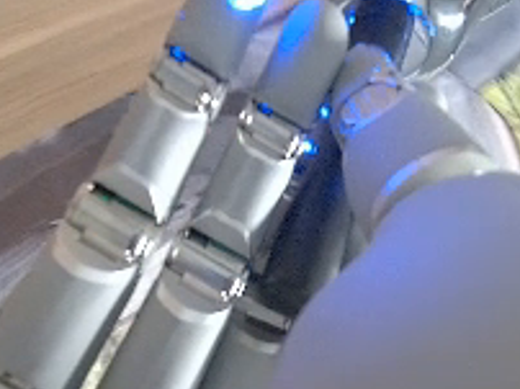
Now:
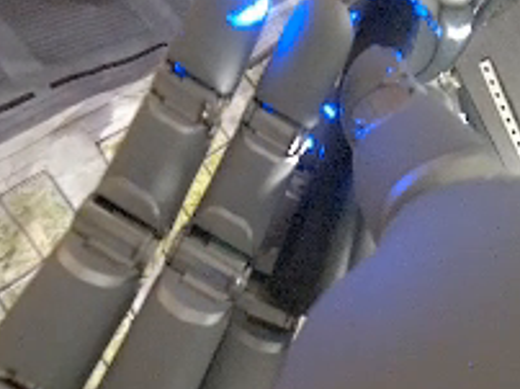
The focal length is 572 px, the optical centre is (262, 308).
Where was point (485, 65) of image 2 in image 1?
out of view
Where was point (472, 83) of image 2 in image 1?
out of view
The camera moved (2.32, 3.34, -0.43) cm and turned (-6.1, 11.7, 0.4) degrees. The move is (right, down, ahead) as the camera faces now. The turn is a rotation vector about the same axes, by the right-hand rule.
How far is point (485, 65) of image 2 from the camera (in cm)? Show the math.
Same point in image 1: out of view, so can't triangulate
Estimated depth ~ 196.9 cm
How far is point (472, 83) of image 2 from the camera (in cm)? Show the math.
Same point in image 1: out of view, so can't triangulate
Estimated depth ~ 202.3 cm
